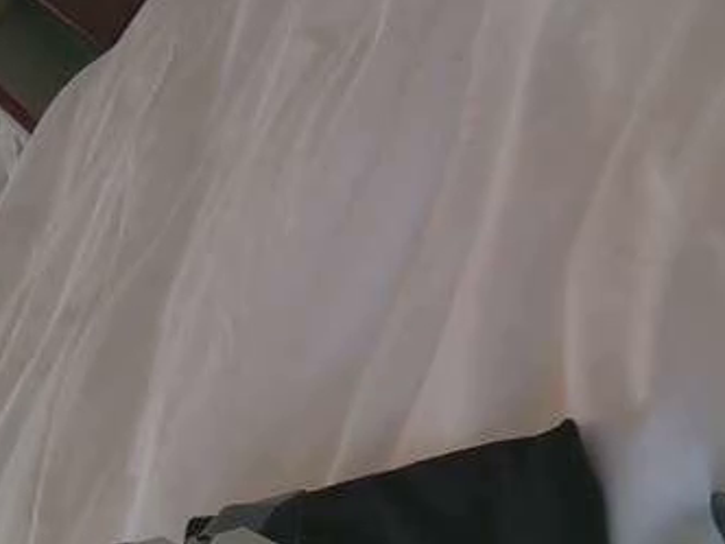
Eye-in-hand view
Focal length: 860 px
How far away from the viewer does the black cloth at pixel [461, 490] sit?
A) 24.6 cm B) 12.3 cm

A)

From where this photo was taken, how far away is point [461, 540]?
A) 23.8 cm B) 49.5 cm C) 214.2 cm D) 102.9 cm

A)

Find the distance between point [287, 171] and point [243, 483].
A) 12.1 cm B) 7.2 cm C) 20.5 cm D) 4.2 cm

C)

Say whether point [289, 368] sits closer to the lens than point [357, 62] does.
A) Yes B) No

A)

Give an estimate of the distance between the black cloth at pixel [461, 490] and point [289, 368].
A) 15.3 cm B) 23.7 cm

A)

